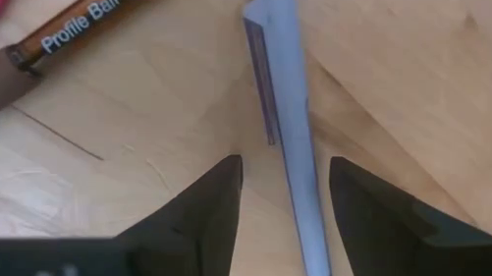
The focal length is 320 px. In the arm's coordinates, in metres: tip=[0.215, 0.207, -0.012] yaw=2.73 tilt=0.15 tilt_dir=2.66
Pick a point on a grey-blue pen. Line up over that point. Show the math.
Grey-blue pen: pixel (289, 125)
Going straight down, the gripper lands at: (292, 170)
Error right in the picture ≈ -0.003 m
Error up in the picture ≈ 0.018 m
Picture right, in the arm's axes = (cos(yaw), sin(yaw)) = (cos(2.73), sin(2.73)) = (-0.916, 0.400)
Picture up, in the arm's axes = (-sin(yaw), cos(yaw)) = (-0.400, -0.916)
Move = error right × picture right + error up × picture up = -0.003 × (-0.916, 0.400) + 0.018 × (-0.400, -0.916) = (-0.004, -0.018) m
Goal = tip + move = (0.215, 0.207) + (-0.004, -0.018) = (0.211, 0.189) m
Length of the move = √((-0.004)² + (-0.018)²) = 0.018 m
Already lined up (within 0.02 m)? 0.018 < 0.02, so yes
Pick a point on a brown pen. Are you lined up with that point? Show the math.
Brown pen: pixel (76, 22)
Going straight down, the gripper lands at: (292, 170)
Error right in the picture ≈ -0.058 m
Error up in the picture ≈ 0.050 m
Picture right, in the arm's axes = (cos(yaw), sin(yaw)) = (cos(2.73), sin(2.73)) = (-0.916, 0.400)
Picture up, in the arm's axes = (-sin(yaw), cos(yaw)) = (-0.400, -0.916)
Move = error right × picture right + error up × picture up = -0.058 × (-0.916, 0.400) + 0.050 × (-0.400, -0.916) = (0.033, -0.069) m
Goal = tip + move = (0.215, 0.207) + (0.033, -0.069) = (0.248, 0.138) m
Length of the move = √(0.033² + (-0.069)²) = 0.076 m
Lined up (within 0.02 m)? 0.076 ≥ 0.02, so no
